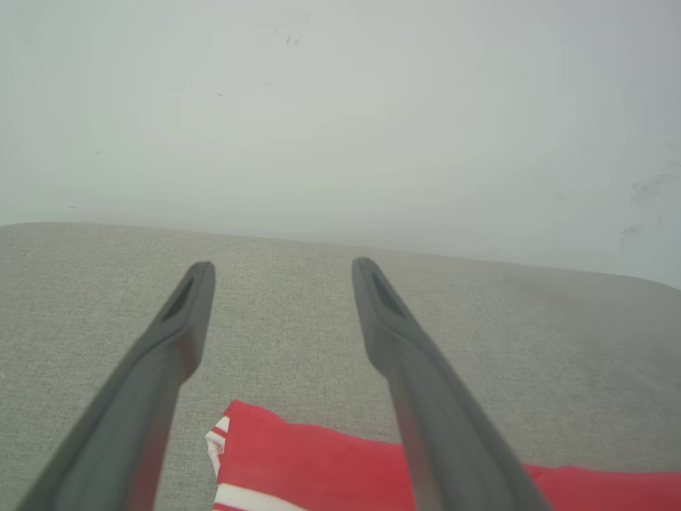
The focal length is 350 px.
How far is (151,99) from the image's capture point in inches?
20.62

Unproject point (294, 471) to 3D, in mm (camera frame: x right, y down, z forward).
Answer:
(-29, 135, 216)

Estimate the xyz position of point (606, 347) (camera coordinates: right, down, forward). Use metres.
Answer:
(0.287, 0.099, 0.402)

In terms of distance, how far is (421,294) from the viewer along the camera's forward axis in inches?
16.67

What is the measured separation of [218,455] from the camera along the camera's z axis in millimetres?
216

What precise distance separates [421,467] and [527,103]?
69.3 centimetres

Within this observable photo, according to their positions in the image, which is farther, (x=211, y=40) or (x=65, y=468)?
(x=211, y=40)

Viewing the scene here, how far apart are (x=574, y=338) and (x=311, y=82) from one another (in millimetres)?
497

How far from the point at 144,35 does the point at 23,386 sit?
503mm

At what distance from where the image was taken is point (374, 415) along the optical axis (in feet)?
0.884

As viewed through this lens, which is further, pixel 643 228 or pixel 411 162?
pixel 643 228

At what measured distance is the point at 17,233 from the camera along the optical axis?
39.4cm

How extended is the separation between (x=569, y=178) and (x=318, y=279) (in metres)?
0.573

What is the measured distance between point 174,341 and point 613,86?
0.803 metres

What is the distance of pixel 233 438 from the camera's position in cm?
22.2

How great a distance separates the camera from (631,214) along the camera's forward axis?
0.759 m

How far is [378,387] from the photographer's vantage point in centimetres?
29.2

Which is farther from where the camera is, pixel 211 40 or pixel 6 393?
pixel 211 40

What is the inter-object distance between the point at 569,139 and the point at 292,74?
50.9 cm

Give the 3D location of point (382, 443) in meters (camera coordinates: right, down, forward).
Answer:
(0.029, 0.130, 0.248)

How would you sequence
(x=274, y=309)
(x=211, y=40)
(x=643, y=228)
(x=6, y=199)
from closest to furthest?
1. (x=274, y=309)
2. (x=211, y=40)
3. (x=6, y=199)
4. (x=643, y=228)

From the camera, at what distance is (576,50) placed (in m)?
0.577

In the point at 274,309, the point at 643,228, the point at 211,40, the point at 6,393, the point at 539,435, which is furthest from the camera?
the point at 643,228
